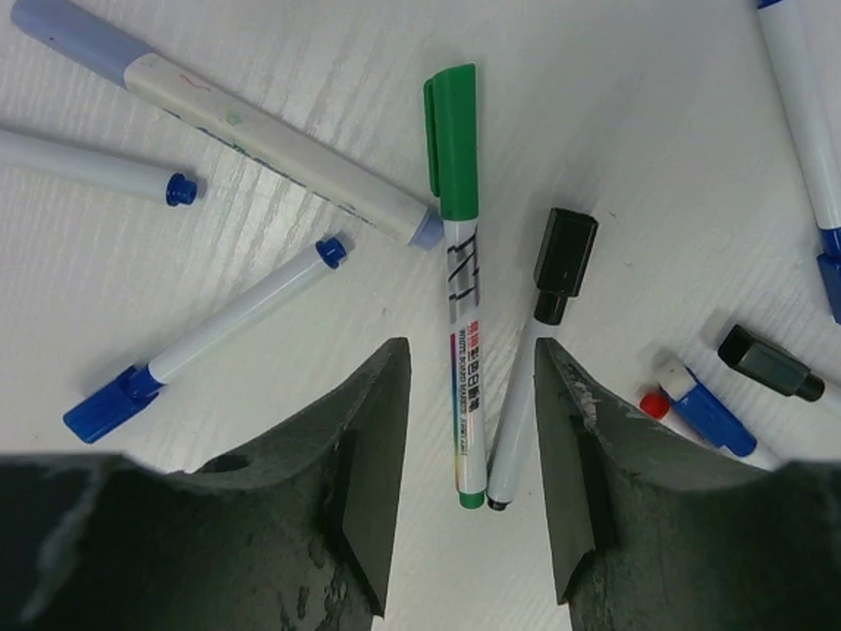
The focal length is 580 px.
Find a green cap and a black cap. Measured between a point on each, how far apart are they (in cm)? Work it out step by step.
Green cap: at (448, 91), depth ≈ 15.0 cm
Black cap: at (565, 242), depth ≈ 16.3 cm
Difference across the image ≈ 5.1 cm
Depth difference = 16.3 − 15.0 = 1.3 cm
Distance = √(difference across the image² + depth difference²) = √(5.1² + 1.3²) = 5.3 cm
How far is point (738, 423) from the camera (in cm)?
18.2
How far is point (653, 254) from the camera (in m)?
0.175
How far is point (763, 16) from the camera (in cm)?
15.2
